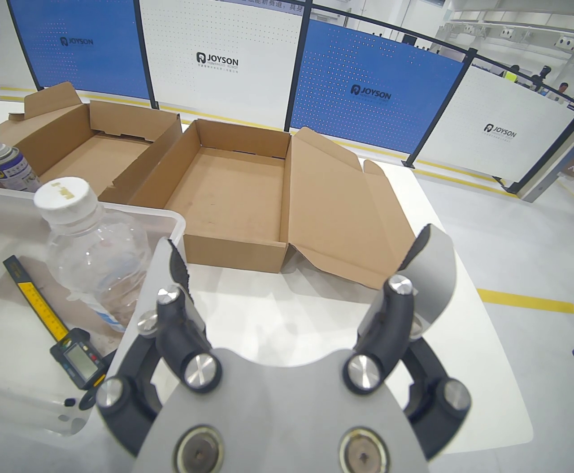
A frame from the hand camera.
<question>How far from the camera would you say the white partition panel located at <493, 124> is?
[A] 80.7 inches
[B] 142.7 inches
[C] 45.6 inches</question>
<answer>A</answer>
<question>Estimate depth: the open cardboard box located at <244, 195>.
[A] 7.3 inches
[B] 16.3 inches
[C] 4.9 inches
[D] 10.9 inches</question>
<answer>B</answer>
